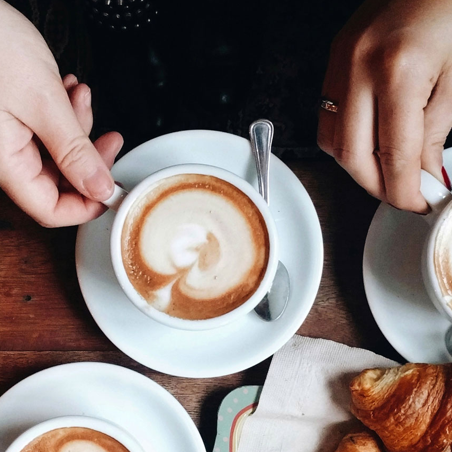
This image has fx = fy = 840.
Tell me the distance from the viewpoint to the white coffee cup at 119,221. Answer in cm.
Answer:
47.0 cm
Is it more than 30 cm from the camera to the white saucer at 236,333? Reply YES or NO.
Answer:
YES
How far does the metal teaspoon at 262,182 lie from the point of view of this shot, in cm?
Answer:
49.8 cm
What's the z-distance of the spot at 99,449 from the camera, in cm?
Answer:
48.7 cm
